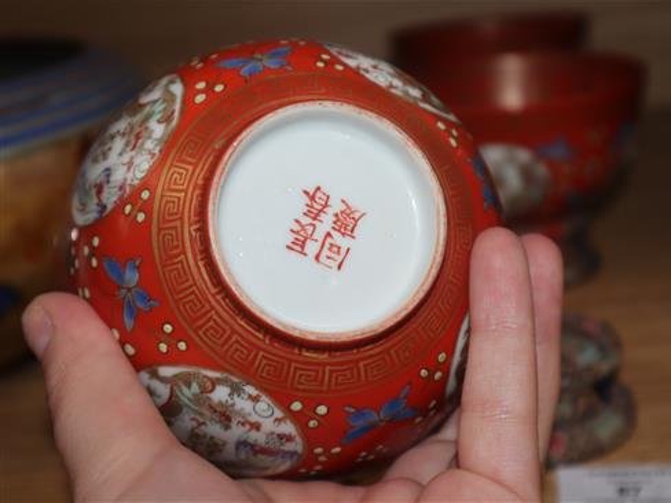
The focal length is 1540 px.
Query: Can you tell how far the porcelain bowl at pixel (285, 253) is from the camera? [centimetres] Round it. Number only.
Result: 43
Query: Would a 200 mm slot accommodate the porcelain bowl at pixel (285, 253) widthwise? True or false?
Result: true
